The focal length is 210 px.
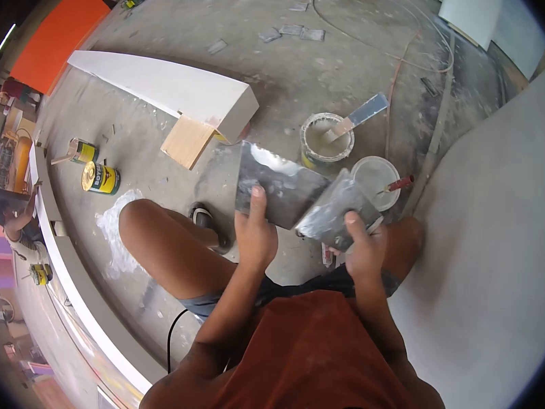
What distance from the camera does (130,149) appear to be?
3.147 feet

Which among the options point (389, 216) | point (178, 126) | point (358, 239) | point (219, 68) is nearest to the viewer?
point (358, 239)

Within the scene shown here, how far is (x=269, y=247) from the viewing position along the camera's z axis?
316 mm

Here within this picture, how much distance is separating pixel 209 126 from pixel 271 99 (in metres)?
0.375

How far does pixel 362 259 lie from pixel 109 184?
119.4 centimetres

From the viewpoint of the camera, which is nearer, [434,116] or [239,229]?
[239,229]

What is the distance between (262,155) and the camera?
28.4 cm

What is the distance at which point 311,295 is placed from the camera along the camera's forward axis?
405mm

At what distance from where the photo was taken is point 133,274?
0.906 m

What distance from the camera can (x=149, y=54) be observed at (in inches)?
42.80

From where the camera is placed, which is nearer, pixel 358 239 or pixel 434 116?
pixel 358 239

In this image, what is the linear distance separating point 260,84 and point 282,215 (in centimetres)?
79.3

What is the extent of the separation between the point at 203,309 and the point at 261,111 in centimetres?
79.5

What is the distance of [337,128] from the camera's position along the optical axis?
613 millimetres

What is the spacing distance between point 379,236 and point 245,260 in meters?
0.207

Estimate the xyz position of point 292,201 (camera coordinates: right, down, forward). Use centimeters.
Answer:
(2.9, -0.5, 31.1)

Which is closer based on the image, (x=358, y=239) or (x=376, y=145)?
(x=358, y=239)

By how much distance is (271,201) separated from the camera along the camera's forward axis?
1.003 ft

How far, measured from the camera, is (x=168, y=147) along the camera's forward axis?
649 mm

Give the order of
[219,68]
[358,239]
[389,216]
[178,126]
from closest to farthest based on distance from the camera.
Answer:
[358,239] < [178,126] < [389,216] < [219,68]

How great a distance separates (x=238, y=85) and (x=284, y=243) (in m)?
0.582

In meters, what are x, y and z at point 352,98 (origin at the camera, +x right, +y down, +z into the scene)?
(0.354, -0.457, 0.779)

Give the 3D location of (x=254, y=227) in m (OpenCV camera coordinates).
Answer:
(-0.025, 0.032, 0.291)
